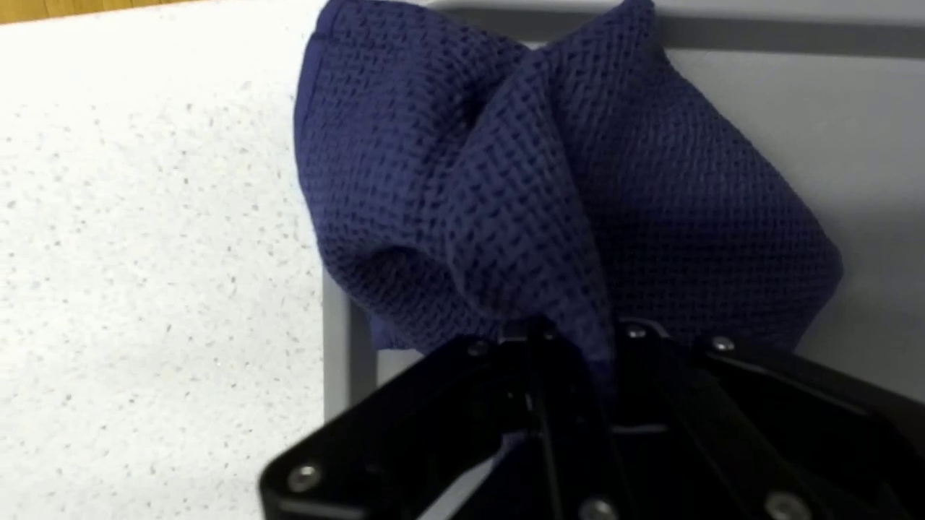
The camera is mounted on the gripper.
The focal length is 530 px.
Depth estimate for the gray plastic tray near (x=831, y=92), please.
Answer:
8.0 inches.
